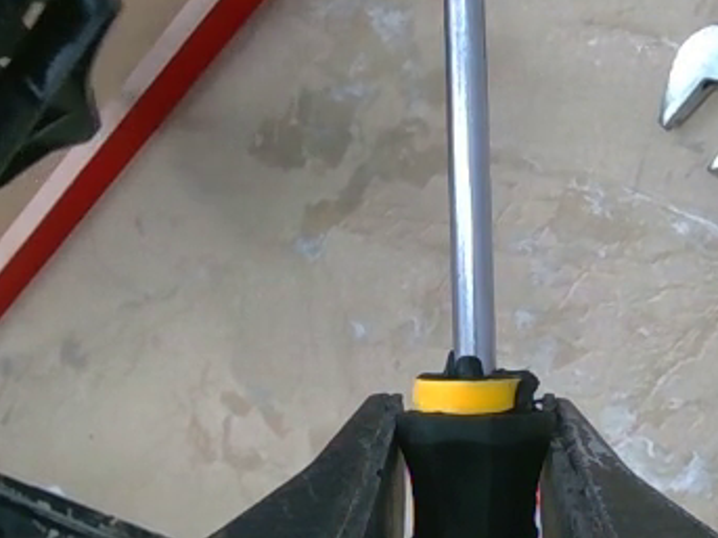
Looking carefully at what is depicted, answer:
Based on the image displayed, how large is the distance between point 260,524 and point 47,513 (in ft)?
1.423

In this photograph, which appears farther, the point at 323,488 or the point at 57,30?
the point at 57,30

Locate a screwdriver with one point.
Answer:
[459,61]

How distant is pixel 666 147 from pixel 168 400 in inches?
10.22

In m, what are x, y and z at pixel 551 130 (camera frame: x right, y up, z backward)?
(0.073, 0.052, -0.335)

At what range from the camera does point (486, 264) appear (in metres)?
0.120

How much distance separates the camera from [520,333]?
332mm

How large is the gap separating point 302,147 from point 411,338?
0.344 feet

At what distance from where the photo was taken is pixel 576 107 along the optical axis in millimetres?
329

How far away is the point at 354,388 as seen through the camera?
14.82 inches

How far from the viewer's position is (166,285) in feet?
1.489

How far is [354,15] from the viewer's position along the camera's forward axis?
1.320 ft

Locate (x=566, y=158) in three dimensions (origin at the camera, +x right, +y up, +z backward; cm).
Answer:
(7.7, 4.1, -32.9)

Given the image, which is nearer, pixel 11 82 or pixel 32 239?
pixel 11 82

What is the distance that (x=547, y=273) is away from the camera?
329 millimetres

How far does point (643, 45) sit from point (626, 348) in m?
0.109

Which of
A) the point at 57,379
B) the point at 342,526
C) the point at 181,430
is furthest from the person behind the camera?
the point at 57,379

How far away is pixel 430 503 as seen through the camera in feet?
0.376
